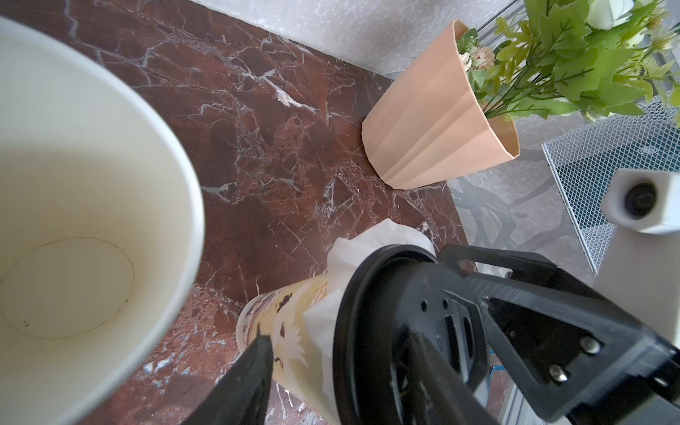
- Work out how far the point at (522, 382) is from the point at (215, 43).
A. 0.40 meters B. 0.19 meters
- A.
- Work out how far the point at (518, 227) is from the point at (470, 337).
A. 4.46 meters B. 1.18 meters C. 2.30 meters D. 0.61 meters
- D.
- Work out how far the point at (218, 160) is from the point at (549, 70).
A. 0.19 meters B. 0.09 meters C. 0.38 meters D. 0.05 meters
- C.
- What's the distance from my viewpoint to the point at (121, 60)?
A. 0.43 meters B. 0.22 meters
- B.
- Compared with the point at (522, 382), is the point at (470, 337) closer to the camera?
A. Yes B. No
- A.
